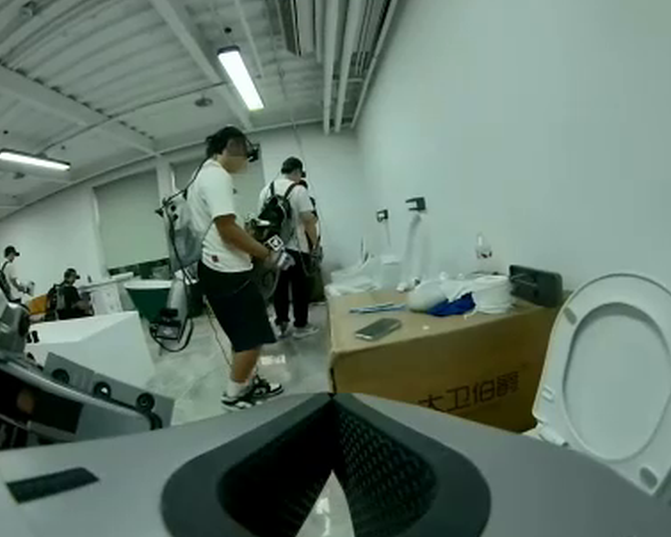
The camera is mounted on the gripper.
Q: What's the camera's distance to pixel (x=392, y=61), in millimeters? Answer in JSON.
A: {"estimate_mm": 1985}
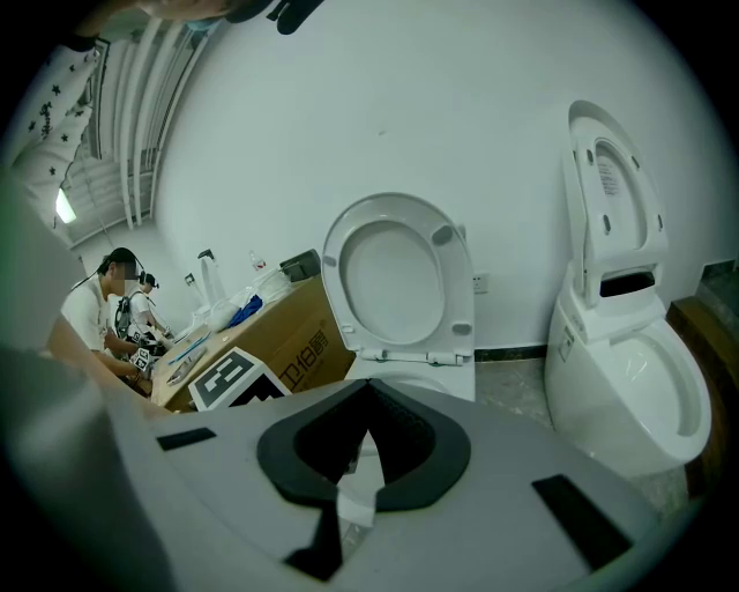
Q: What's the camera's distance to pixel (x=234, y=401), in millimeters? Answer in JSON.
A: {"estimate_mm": 95}
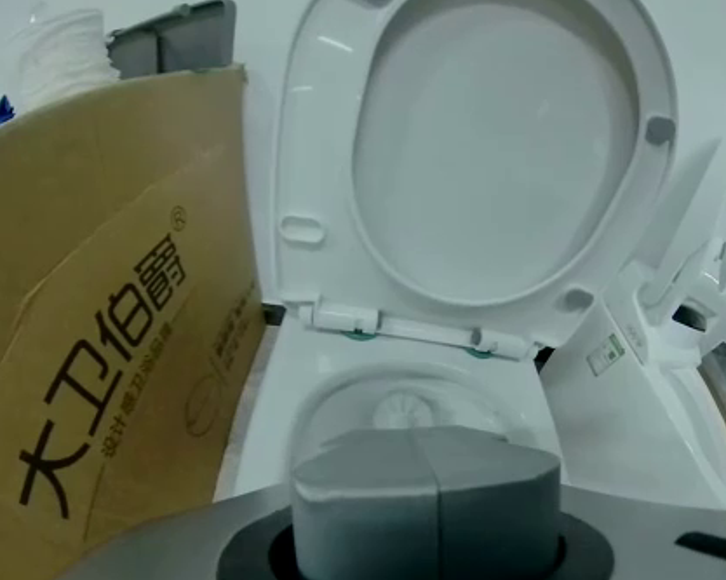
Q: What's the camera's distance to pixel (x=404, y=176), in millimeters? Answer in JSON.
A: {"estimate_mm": 216}
